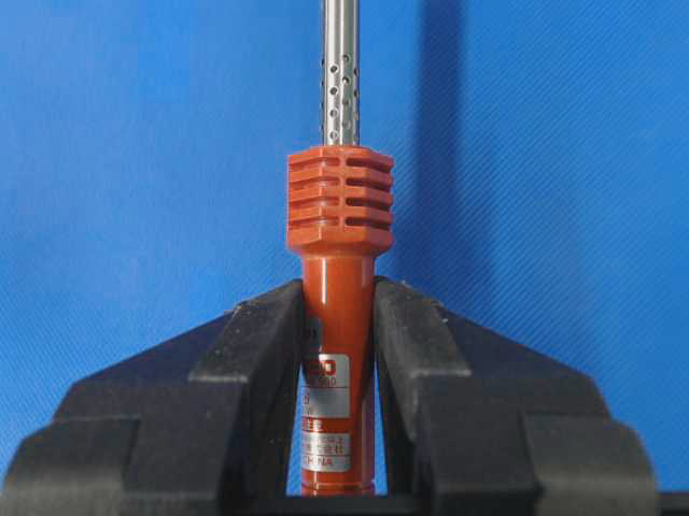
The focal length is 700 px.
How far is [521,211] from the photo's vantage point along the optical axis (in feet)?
0.591

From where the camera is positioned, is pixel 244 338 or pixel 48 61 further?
pixel 48 61

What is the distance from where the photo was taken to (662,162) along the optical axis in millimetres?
175

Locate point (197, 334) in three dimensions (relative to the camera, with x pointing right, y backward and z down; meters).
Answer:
(-0.022, -0.106, 0.010)

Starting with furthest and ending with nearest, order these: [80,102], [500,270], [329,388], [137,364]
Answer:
[80,102], [500,270], [329,388], [137,364]

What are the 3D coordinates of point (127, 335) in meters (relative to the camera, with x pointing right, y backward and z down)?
(-0.059, -0.195, 0.019)

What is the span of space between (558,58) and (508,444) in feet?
0.453

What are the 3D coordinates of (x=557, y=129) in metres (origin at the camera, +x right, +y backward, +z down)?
(0.056, -0.182, -0.036)

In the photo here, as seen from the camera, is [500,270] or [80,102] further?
[80,102]

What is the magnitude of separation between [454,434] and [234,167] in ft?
0.451

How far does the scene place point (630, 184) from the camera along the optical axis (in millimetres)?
176

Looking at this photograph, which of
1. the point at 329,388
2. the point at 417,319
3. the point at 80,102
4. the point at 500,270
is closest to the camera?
the point at 417,319

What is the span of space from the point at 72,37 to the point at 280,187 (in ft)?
0.278

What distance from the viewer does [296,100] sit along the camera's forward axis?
0.197 meters

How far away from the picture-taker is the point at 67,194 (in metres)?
0.207

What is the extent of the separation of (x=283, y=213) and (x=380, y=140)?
0.108ft

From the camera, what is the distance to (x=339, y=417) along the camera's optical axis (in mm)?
149

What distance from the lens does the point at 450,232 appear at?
18.2 cm

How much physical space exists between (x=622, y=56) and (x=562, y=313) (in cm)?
6.9

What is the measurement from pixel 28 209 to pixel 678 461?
18.7cm

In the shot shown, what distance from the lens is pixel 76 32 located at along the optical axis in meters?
0.214

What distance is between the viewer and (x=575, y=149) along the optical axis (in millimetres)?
180

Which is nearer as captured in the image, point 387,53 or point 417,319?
point 417,319
